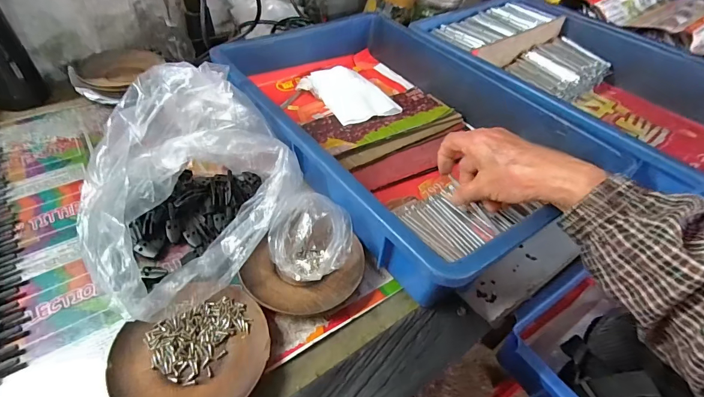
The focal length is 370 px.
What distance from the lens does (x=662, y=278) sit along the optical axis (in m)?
0.246

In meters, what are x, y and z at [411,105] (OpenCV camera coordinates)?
(0.082, -0.130, 0.528)

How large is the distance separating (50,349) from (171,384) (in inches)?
4.35

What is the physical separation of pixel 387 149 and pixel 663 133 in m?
0.421

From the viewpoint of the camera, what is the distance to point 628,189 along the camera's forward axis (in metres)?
0.273

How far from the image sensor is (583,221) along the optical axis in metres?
0.285

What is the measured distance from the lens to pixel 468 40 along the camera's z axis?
0.575 meters

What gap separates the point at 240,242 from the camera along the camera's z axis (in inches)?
13.17

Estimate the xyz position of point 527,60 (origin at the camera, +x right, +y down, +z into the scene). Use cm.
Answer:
(27.7, -21.7, 61.0)

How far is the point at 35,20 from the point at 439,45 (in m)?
0.551

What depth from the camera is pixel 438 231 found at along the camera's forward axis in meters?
0.380

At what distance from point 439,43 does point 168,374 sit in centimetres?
52.2

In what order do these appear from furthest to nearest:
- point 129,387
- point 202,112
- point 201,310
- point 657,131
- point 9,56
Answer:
point 657,131
point 9,56
point 202,112
point 201,310
point 129,387

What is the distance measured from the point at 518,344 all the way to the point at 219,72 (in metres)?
0.425

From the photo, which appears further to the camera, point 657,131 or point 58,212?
point 657,131

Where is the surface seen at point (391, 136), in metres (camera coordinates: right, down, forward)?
(0.049, -0.078, 0.472)

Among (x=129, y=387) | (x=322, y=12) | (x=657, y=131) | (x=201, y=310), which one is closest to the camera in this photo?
(x=129, y=387)

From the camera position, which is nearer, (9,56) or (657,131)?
(9,56)

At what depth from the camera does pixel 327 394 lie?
0.872 ft

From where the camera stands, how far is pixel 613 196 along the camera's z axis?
0.274 m

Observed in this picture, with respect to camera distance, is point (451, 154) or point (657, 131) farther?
point (657, 131)

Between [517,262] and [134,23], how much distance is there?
620 mm

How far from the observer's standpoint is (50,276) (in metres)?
0.315
